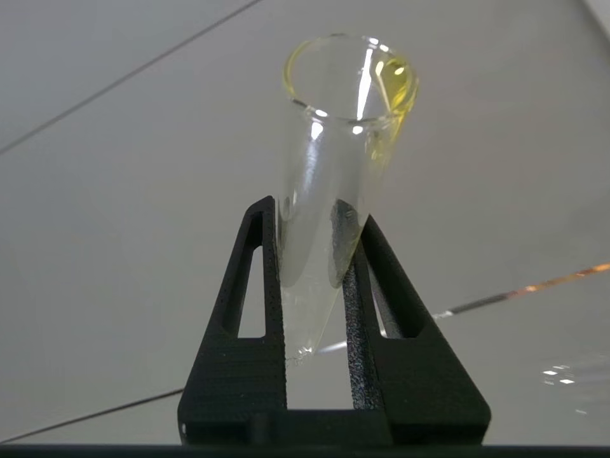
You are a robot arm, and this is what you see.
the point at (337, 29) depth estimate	0.45 metres.
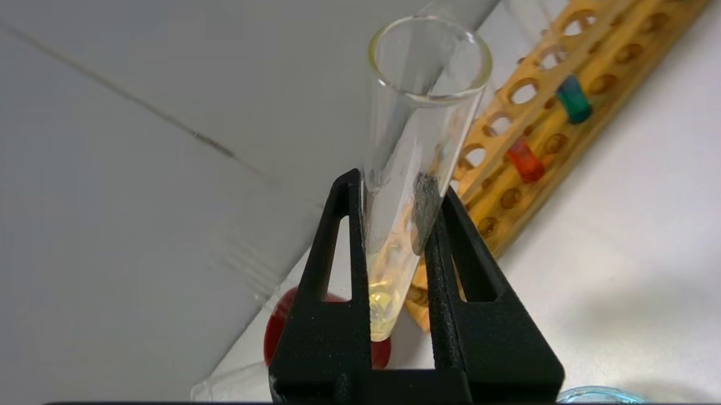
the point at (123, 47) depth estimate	0.33 metres.
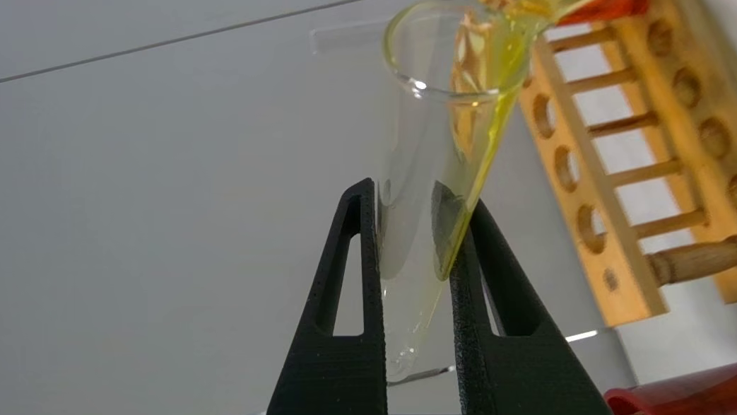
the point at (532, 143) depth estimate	0.44 metres.
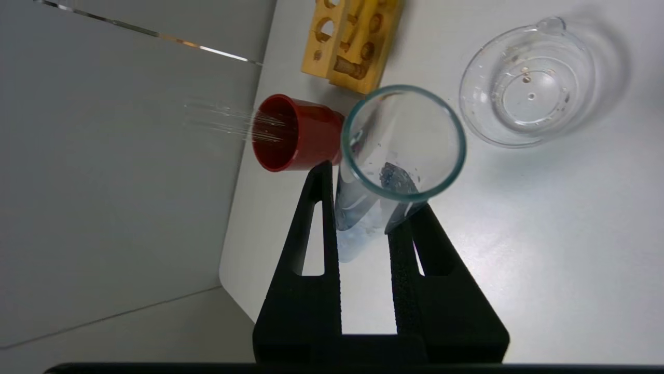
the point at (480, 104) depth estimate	0.30 metres.
